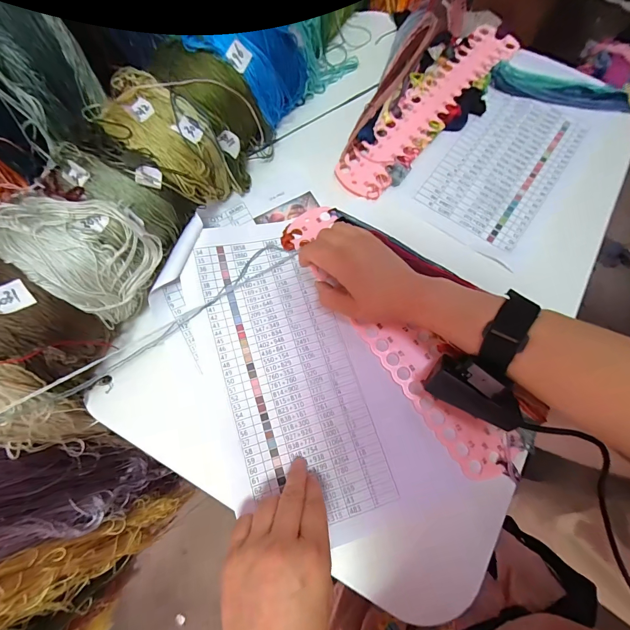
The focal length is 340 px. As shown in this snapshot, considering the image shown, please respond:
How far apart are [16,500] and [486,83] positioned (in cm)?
61.4

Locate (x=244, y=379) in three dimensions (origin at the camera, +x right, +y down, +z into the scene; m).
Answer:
(-0.064, 0.058, 0.306)

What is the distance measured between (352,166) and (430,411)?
0.260 m

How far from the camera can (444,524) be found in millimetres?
272

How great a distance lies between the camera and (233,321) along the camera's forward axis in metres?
0.320

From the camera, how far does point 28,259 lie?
236 mm

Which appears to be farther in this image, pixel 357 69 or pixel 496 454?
pixel 357 69

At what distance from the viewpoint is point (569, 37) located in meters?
1.443

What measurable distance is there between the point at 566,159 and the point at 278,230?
0.328 meters

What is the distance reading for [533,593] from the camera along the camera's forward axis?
0.302 metres

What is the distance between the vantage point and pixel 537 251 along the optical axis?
33.9 cm

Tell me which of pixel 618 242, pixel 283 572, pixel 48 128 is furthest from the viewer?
pixel 618 242

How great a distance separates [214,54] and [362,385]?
316 mm

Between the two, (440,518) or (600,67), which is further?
(600,67)

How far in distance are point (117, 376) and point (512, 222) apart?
42.0 centimetres

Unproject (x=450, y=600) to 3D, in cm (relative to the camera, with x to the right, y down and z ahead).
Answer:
(10.4, 21.8, 25.7)

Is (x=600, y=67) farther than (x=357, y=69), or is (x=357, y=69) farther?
(x=600, y=67)

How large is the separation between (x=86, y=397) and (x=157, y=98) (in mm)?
264

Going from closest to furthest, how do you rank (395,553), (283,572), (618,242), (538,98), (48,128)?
(283,572)
(395,553)
(48,128)
(538,98)
(618,242)

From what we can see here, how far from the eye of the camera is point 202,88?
285 mm

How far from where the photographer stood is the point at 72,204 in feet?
0.800

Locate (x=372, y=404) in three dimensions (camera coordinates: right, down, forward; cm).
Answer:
(5.2, 8.0, 30.1)

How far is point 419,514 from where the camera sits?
275 millimetres
